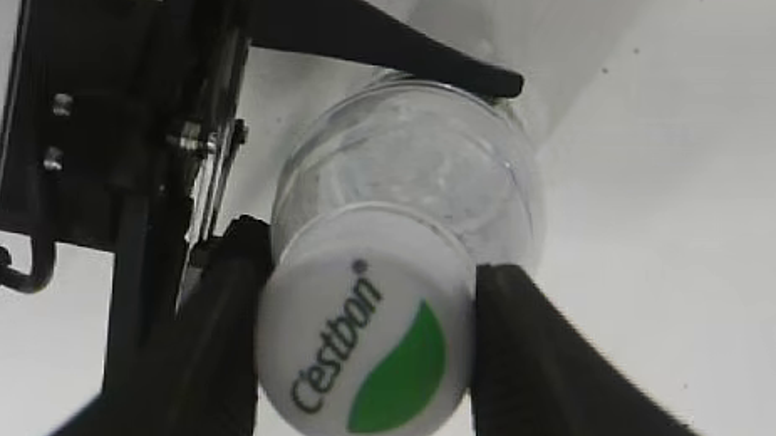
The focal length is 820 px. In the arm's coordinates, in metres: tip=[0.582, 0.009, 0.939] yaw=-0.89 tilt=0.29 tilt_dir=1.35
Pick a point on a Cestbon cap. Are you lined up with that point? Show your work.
Cestbon cap: at (362, 349)
Going straight down, the gripper lands at: (368, 327)
Offset right in the image ≈ 0.001 m
Offset up in the image ≈ 0.002 m
Image right, in the arm's axes = (cos(yaw), sin(yaw)) = (cos(-0.89), sin(-0.89)) = (0.629, -0.777)
Image up, in the arm's axes = (-sin(yaw), cos(yaw)) = (0.777, 0.629)
Move = offset right * image right + offset up * image up = 0.001 * (0.629, -0.777) + 0.002 * (0.777, 0.629) = (0.002, 0.000) m
Target = tip + move = (0.582, 0.009) + (0.002, 0.000) = (0.584, 0.009) m
Length of the move = sqrt(0.002^2 + 0.000^2) = 0.002 m
Lined up (within 0.02 m)? 0.002 < 0.02, so yes
